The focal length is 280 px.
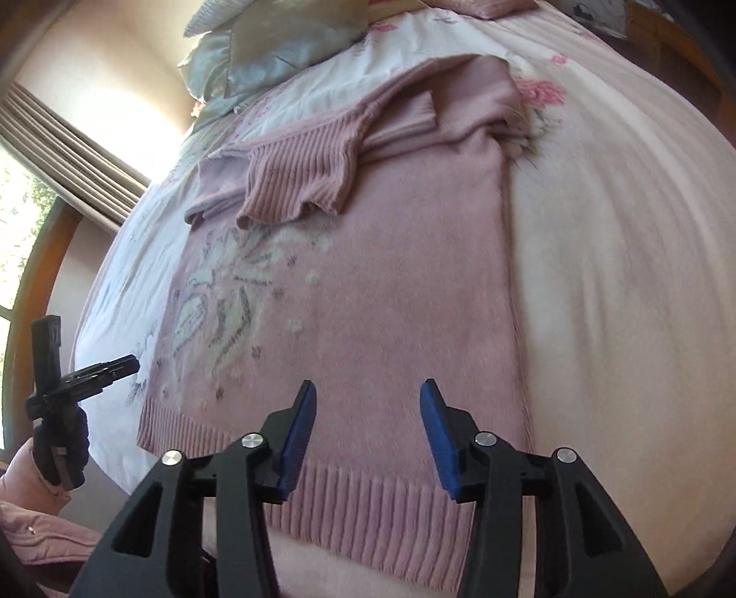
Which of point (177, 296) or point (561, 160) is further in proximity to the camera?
point (177, 296)

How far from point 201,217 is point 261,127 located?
8.16 inches

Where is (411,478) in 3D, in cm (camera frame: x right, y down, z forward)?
(2.7, 10.6, 15.7)

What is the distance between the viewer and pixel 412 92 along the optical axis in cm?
25.8

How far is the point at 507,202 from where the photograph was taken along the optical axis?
0.624 ft

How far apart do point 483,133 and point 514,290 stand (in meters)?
0.151

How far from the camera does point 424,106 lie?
23.6cm

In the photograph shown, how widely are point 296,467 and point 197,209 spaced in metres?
0.422

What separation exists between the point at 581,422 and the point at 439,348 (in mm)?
109

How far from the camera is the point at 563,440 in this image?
0.129 m

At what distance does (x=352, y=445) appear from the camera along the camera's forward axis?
0.178 meters

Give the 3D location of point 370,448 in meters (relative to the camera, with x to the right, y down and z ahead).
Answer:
(0.001, 0.091, 0.173)

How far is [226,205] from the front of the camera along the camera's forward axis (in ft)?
1.117

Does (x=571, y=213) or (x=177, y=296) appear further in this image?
(x=177, y=296)

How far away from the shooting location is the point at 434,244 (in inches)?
8.03

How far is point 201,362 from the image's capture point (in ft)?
0.855

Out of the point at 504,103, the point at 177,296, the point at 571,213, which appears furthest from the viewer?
the point at 177,296

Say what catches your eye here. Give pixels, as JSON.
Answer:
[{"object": "pink sleeve", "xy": [27, 477]}]
